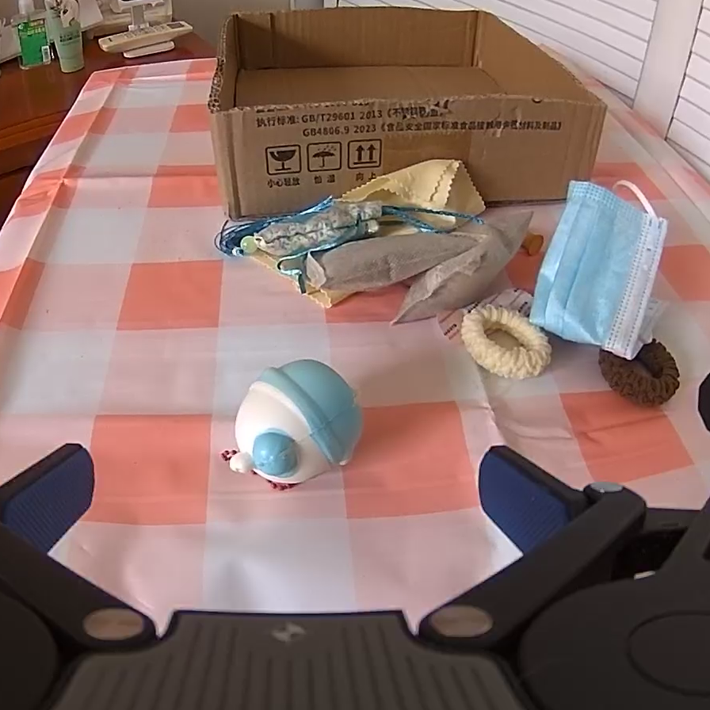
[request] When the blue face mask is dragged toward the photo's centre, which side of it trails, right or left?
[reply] right
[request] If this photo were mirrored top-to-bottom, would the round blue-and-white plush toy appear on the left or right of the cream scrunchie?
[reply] left
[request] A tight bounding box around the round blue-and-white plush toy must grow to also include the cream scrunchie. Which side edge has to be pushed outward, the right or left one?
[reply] right
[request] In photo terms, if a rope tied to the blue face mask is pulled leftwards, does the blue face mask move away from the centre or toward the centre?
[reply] toward the centre
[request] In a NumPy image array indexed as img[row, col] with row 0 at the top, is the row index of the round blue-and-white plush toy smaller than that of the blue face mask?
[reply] no
